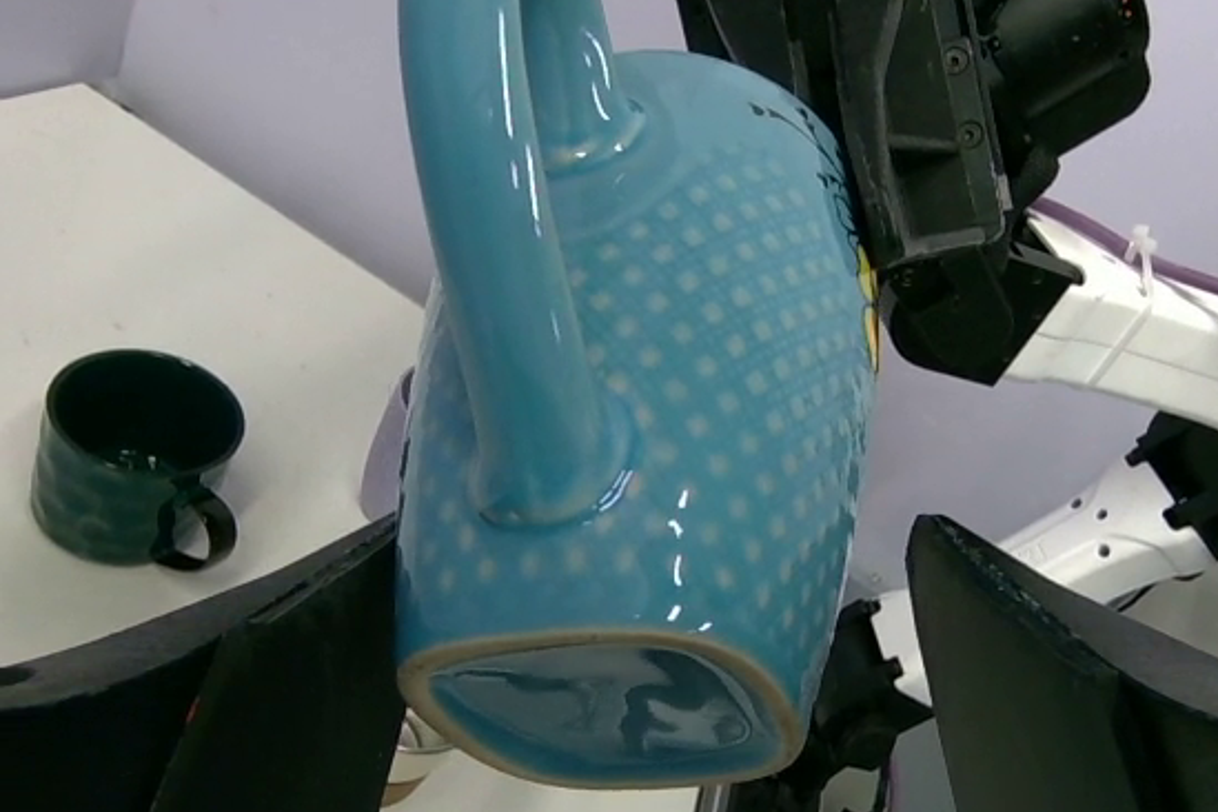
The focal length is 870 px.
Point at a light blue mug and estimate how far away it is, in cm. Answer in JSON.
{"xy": [648, 358], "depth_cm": 10.6}
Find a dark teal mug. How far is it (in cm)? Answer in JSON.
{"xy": [140, 431], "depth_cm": 49.0}
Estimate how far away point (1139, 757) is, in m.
0.072
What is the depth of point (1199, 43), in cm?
60.7
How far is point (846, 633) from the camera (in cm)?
56.8
